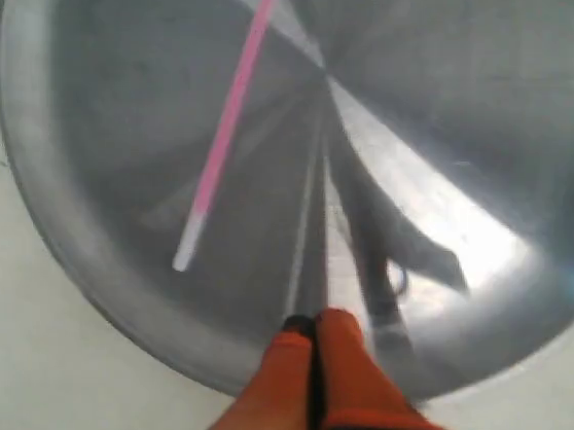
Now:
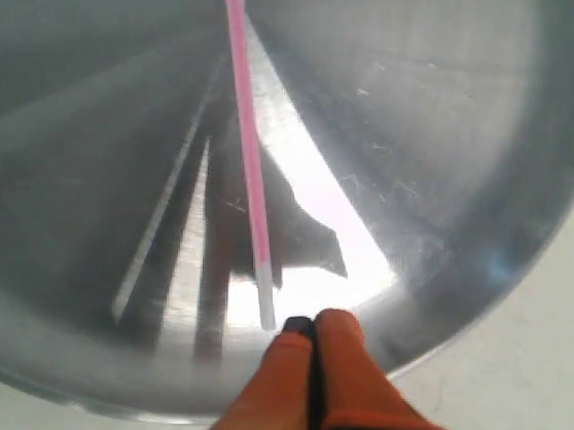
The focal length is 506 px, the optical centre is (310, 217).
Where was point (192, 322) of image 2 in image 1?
hidden
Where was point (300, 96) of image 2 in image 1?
[388, 125]
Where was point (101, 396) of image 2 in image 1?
hidden
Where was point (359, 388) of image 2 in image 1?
on the gripper
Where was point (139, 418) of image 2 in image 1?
hidden
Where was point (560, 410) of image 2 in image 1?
out of view
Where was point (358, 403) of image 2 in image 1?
on the gripper
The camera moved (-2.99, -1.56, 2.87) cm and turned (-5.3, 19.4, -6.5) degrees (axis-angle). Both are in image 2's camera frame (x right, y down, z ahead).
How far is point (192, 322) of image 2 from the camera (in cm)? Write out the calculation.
Same point in image 1: hidden, so can't triangulate
Depth by eye ≈ 17.2 cm
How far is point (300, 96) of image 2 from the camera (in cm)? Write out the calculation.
Same point in image 1: (388, 125)
Lens distortion: small
With the camera's turn undone = (388, 125) rotated by (5.3, -19.4, 6.5) degrees = (228, 75)
Disparity in x = 228 - 300 = -72 px
Pixels from centre = 228 - 310 = -82 px
Depth = (focal length · move right - pixels from centre · move ahead) / disparity = (506 · (-2.99) - (-82) · 2.87) / (-72) = (-1512.94 - (-235.34)) / (-72) = -1277.6 / (-72) = 17.7 cm
